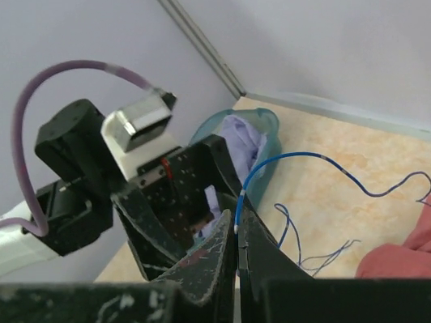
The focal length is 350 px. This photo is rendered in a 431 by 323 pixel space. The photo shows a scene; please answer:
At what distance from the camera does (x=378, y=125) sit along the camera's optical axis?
0.690m

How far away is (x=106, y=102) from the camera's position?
882 millimetres

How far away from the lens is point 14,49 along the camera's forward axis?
2.469 feet

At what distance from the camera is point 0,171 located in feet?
2.626

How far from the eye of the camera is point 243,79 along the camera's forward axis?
3.360 feet

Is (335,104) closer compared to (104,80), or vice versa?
(335,104)

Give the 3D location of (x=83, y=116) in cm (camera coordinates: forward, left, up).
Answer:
(33.9, 12.1, 4.1)

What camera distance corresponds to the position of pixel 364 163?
65.3 cm

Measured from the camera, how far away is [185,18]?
91.0 cm

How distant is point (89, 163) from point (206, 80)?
2.337ft

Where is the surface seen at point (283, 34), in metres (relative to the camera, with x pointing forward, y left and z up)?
(0.714, -0.141, 0.262)

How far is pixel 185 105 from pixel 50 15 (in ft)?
1.245

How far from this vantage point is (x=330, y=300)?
3.2 centimetres

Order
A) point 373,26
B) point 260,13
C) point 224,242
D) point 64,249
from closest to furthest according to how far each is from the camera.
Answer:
point 224,242
point 64,249
point 373,26
point 260,13

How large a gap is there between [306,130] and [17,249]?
1.991 ft

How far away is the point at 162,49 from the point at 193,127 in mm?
235

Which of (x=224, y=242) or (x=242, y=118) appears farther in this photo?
(x=242, y=118)
